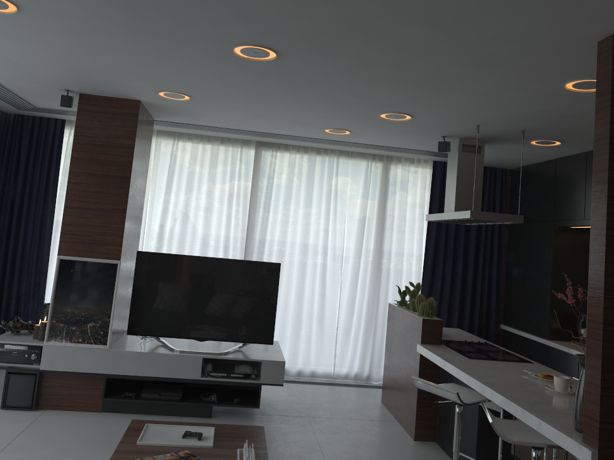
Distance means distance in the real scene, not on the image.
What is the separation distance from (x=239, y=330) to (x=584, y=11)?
11.8ft

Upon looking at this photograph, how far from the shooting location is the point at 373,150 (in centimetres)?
604

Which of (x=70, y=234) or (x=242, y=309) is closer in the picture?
(x=70, y=234)

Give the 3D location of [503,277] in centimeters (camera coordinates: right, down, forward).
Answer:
(227, 55, 651)

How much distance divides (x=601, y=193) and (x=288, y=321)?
428cm

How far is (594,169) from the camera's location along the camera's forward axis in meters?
2.49

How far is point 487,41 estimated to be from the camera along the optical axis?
8.62 ft

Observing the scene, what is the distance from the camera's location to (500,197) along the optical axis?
654 cm

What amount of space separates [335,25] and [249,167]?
12.2ft

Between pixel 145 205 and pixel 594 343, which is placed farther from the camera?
pixel 145 205

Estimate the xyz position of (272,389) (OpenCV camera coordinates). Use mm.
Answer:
(-340, 1585, 5728)

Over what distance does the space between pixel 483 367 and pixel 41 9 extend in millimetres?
3470

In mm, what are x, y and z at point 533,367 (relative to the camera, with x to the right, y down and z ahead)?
(1614, 975, 4068)

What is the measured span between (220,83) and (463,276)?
391 cm

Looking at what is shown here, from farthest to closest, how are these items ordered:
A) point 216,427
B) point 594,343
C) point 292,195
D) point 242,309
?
point 292,195 > point 242,309 > point 216,427 > point 594,343

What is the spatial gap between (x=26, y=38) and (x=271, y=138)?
2.92 m

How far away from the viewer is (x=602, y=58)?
2475mm

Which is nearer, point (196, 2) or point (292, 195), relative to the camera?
point (196, 2)

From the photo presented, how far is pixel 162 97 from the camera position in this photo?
14.4 ft

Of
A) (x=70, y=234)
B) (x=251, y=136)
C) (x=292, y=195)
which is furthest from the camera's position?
(x=292, y=195)

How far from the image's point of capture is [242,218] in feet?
20.4

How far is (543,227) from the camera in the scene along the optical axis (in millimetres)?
5704

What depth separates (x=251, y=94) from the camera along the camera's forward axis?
4067mm
